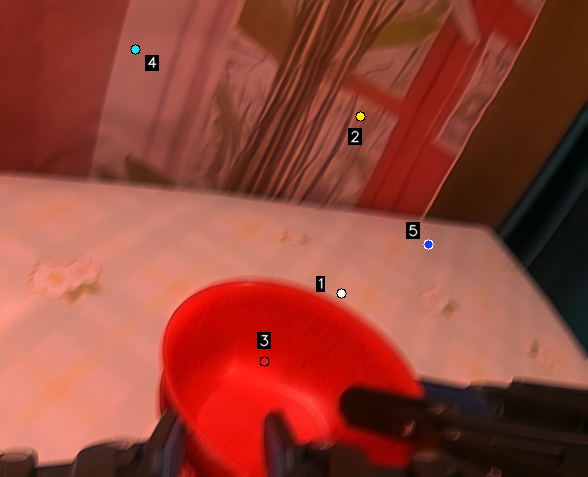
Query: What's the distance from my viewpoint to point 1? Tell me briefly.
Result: Somewhere near 37.8 centimetres.
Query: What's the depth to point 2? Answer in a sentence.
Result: I'd say 48.2 centimetres.
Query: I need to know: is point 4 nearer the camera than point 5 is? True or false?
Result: True.
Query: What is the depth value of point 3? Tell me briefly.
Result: 22.2 centimetres from the camera.
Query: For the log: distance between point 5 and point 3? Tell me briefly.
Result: Somewhere around 33.9 centimetres.
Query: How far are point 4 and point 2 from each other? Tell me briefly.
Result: 22.6 centimetres
